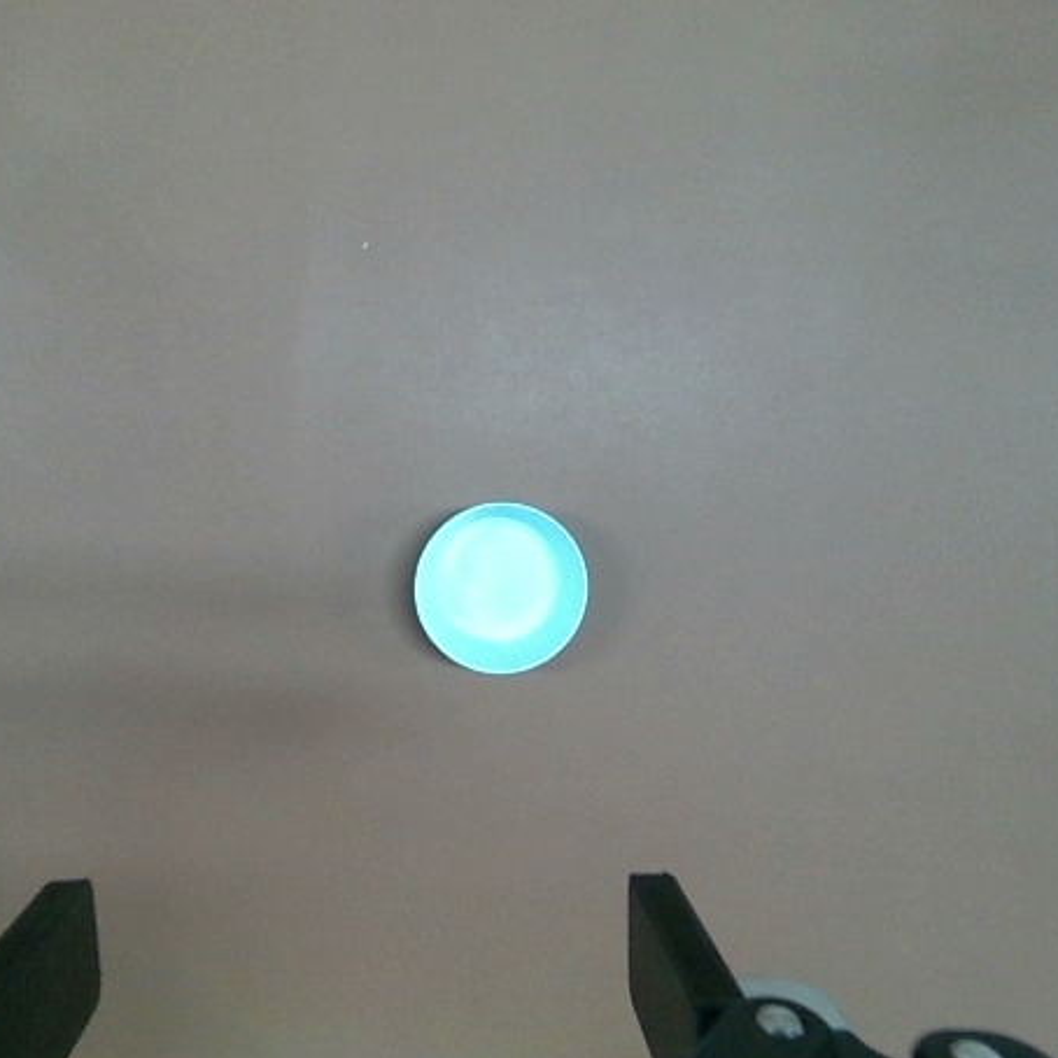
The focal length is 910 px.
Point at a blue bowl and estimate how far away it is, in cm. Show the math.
Pixel: (502, 572)
Endpoints: (415, 588), (586, 588)
Size in the image = 586 - 415 = 171 px
Physical size ≈ 12.1 cm
Distance from the camera = focal length * physical size / size in the image = 910 * 12.1 / 171 = 64.4 cm
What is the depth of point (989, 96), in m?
0.63
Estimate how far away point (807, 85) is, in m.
0.63
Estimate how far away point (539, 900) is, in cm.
70.2
